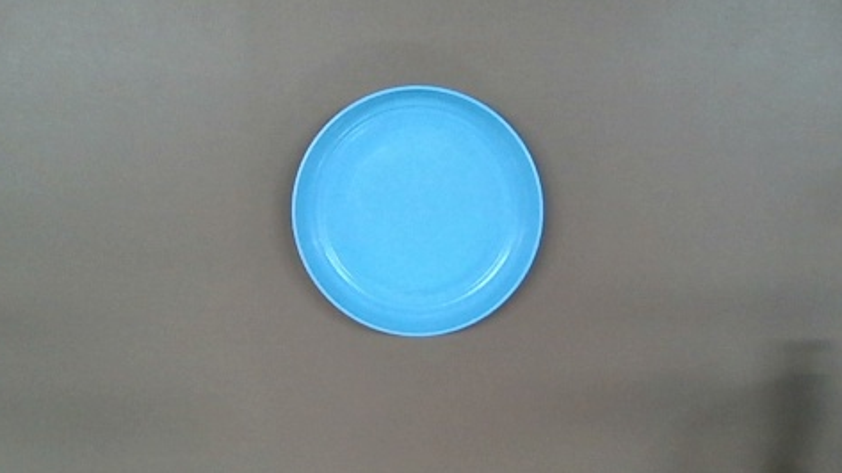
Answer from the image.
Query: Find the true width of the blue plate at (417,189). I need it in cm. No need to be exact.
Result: 20
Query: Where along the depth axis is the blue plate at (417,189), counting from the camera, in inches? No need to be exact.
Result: 22
